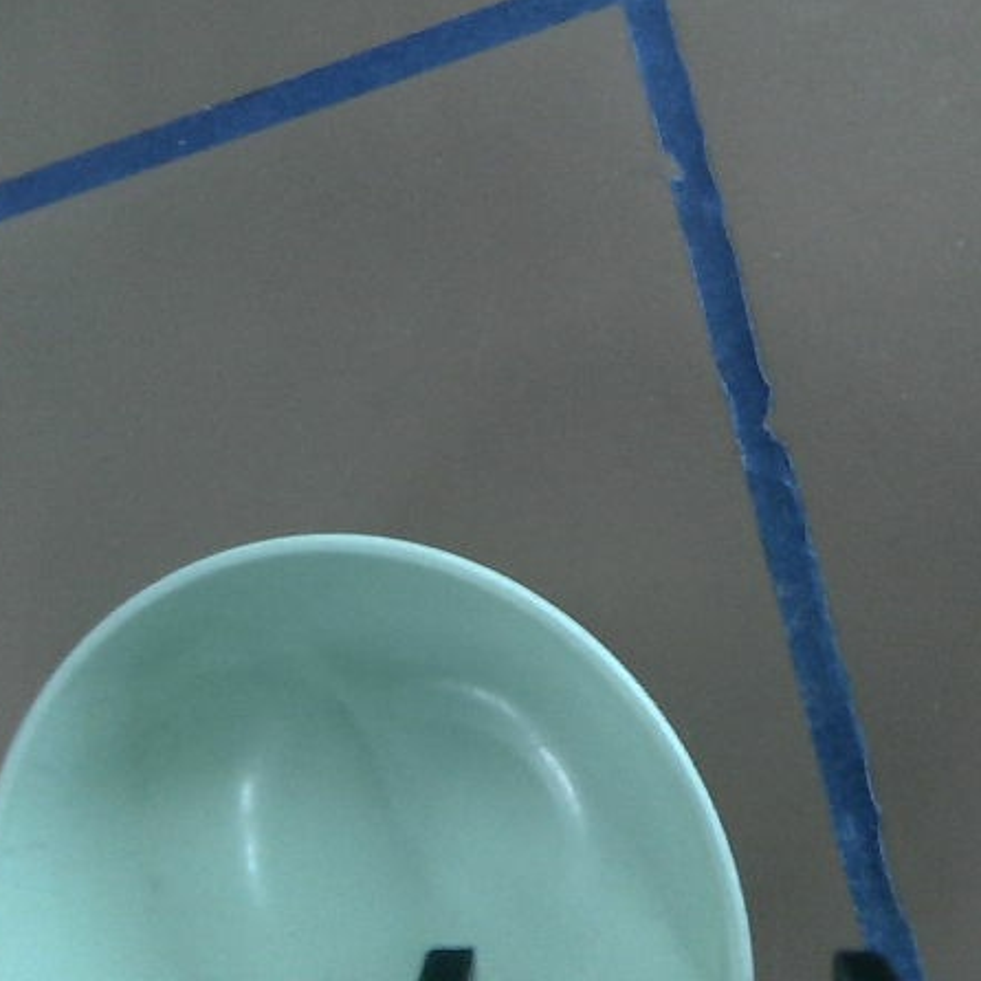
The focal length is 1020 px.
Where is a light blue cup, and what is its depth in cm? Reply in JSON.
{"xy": [337, 755], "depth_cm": 21.6}
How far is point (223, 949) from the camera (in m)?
0.211
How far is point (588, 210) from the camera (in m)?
0.222
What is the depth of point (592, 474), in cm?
21.8
